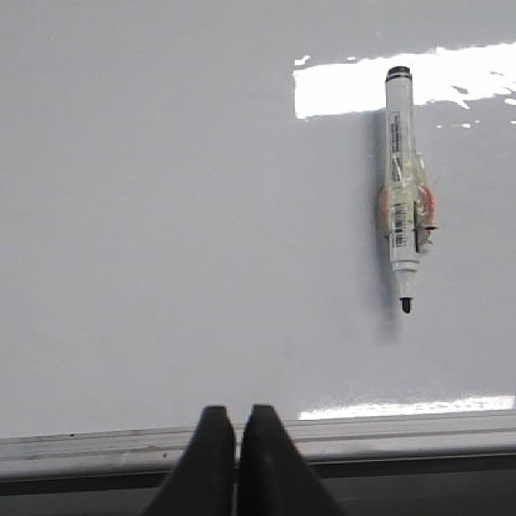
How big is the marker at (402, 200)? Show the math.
Actual size ≈ 13.4 cm
Edge pixels: (402, 66), (402, 309)
Size in pixels = 309 - 66 = 243 px
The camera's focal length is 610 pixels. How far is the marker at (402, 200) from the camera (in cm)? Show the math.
Distance = focal length · actual size / size in pixels = 610 · 13.4 / 243 = 33.6 cm
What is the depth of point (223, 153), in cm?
35.7
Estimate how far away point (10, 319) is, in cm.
33.2
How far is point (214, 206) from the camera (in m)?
0.348
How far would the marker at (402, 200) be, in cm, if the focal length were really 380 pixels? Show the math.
Distance = focal length · actual size / size in pixels = 380 · 13.4 / 243 = 21.0 cm
